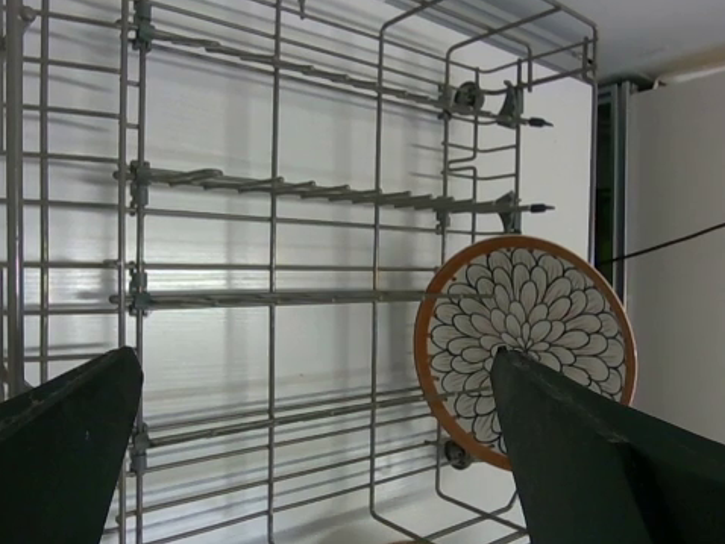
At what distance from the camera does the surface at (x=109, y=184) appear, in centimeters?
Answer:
42.7 centimeters
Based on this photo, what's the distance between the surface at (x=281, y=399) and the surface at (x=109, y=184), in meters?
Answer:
0.227 meters
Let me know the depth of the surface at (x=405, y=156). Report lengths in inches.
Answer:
24.0 inches
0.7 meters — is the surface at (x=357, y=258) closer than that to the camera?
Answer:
yes
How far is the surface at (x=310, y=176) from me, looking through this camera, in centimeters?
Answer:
53.6 centimeters
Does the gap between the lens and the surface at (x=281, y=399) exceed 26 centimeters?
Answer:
yes
